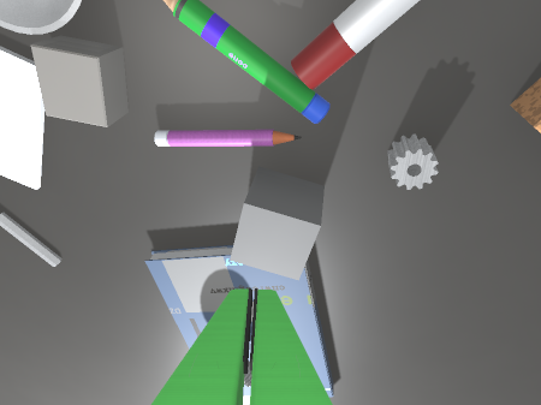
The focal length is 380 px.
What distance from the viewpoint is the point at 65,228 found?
0.291m

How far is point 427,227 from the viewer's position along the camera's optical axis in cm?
23.9

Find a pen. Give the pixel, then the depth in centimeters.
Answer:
(221, 138), 21.9 centimeters

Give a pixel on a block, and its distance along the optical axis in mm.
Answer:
(278, 224), 204 mm

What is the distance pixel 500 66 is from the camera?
184 mm

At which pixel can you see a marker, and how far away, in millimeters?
(242, 51), 188 millimeters

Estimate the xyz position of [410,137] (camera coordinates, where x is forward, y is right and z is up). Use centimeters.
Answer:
(21.0, 7.8, 3.6)

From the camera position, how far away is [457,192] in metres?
0.223

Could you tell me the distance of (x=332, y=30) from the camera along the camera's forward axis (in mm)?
174

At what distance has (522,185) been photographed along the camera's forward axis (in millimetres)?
214

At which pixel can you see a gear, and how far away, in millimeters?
(411, 155), 194 millimeters

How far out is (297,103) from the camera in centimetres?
19.7

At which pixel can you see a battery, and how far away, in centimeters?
[361,22], 16.8 centimeters

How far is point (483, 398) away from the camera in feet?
1.055

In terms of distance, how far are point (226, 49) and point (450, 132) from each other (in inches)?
4.94

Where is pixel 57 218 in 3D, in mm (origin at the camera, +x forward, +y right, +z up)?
(287, -157, -12)
